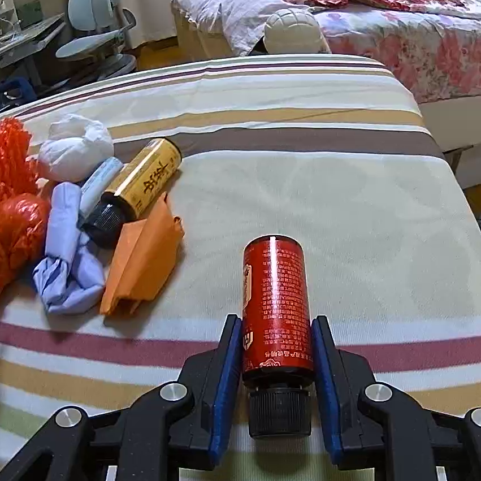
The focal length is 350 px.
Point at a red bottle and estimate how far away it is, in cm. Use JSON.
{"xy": [274, 304], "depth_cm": 11.2}
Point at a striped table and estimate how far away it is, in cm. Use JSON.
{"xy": [334, 192], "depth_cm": 18.3}
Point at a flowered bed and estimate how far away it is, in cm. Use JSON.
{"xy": [389, 6], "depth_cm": 56.1}
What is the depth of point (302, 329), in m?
0.11
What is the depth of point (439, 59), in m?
0.62
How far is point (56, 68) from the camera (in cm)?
205.3
